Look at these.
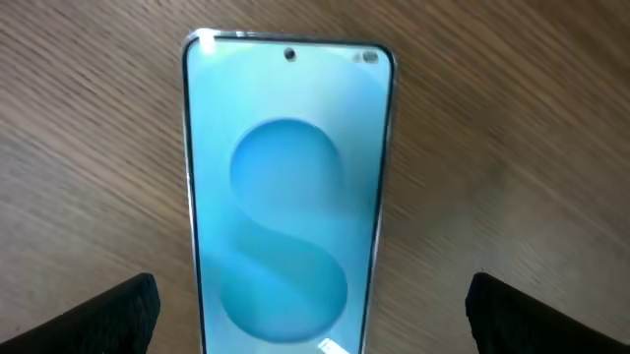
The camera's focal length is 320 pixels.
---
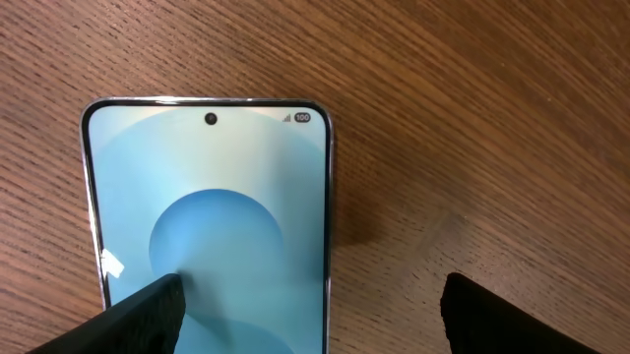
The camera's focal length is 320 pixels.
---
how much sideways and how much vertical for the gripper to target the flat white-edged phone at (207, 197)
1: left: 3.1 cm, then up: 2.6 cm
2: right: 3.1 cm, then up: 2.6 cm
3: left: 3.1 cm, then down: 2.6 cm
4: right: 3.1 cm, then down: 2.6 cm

1: left: 3.1 cm, then up: 2.6 cm

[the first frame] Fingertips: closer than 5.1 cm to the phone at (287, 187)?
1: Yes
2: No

1: Yes

